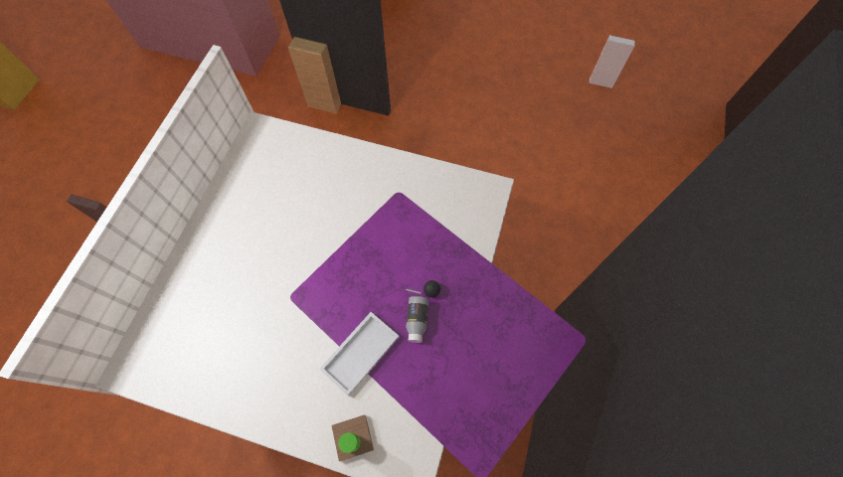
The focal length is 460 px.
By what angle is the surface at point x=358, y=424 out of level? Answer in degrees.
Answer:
0
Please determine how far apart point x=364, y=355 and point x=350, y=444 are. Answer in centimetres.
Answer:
19.0
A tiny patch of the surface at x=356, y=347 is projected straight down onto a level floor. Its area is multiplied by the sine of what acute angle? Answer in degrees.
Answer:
90
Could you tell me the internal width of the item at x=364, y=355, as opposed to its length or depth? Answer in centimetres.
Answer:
6.9
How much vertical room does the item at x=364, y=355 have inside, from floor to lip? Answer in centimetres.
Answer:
1.1
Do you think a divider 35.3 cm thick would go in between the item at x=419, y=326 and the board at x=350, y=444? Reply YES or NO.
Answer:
NO
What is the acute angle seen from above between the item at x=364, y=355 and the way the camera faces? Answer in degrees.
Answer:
40
